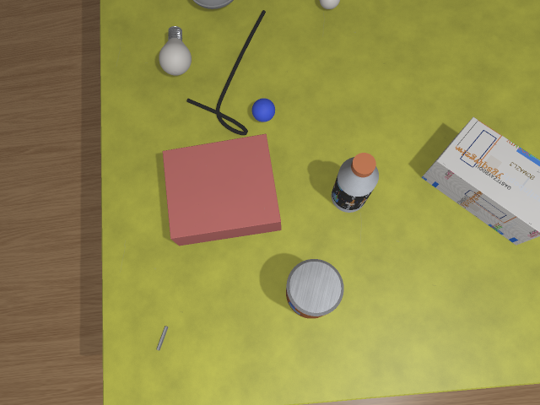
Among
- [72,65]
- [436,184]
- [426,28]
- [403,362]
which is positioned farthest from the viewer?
[72,65]

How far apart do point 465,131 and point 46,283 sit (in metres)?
1.231

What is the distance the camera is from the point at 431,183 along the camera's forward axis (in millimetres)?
726

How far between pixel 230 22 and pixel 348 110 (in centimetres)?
28.2

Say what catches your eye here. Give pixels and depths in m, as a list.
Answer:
- bottle (354, 182): 0.612 m
- ball (263, 110): 0.735 m
- box (500, 183): 0.650 m

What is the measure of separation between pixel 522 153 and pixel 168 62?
569 mm

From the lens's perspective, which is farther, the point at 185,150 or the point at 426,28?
the point at 426,28

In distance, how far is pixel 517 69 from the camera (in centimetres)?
78.3

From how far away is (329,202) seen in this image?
28.63 inches

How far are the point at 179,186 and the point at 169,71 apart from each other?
22.7 centimetres

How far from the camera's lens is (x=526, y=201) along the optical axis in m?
0.642

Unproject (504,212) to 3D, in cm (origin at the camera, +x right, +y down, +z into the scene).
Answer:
(32.7, 1.4, 65.0)

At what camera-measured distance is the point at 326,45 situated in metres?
0.810

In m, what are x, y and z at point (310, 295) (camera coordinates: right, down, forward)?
(0.051, 0.120, 0.578)

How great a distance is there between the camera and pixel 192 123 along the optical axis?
0.774 m

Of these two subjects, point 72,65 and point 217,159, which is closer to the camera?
point 217,159

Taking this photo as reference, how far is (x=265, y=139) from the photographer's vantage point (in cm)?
69.6

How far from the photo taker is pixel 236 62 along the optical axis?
0.798 meters
